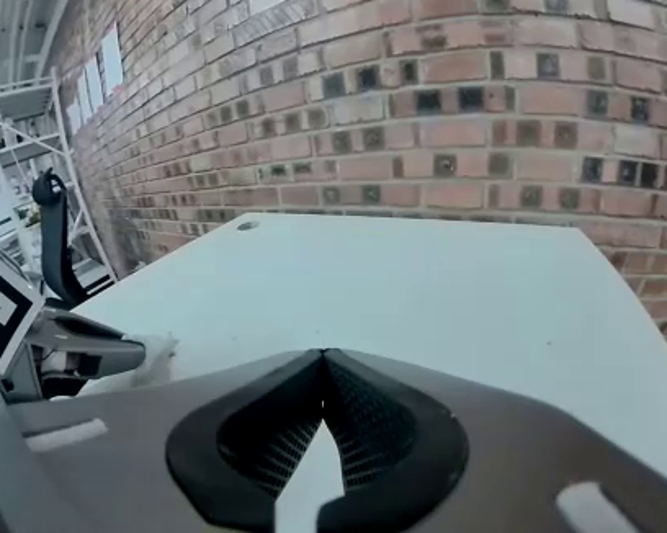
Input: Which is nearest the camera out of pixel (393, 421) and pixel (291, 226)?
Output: pixel (393, 421)
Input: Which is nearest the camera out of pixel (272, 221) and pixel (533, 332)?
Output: pixel (533, 332)
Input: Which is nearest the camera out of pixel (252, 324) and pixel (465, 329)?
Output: pixel (465, 329)
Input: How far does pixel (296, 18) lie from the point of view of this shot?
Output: 14.2 in
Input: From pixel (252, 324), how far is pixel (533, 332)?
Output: 11.8 in
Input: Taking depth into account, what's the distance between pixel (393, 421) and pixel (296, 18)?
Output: 25.3 in
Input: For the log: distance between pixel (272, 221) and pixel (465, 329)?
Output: 19.1 in
